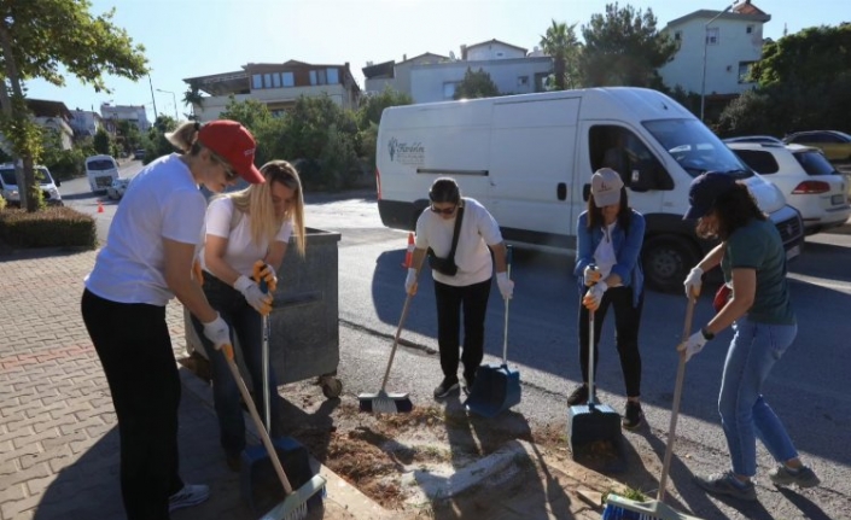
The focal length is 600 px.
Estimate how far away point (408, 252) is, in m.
4.672
